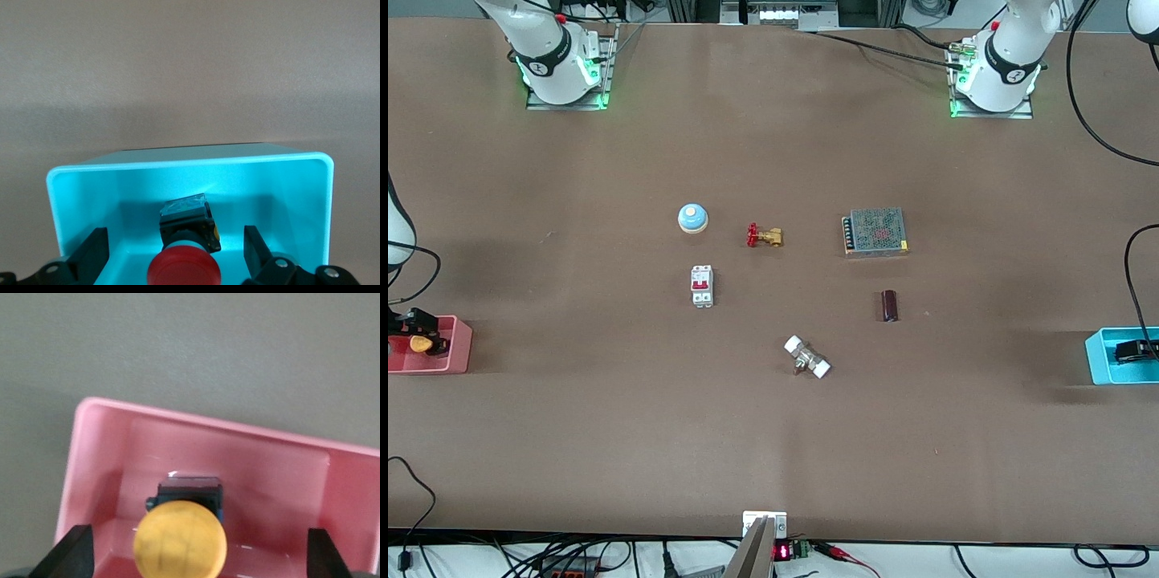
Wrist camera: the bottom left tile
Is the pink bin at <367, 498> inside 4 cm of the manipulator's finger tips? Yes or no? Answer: No.
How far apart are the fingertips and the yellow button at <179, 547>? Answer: 19 mm.
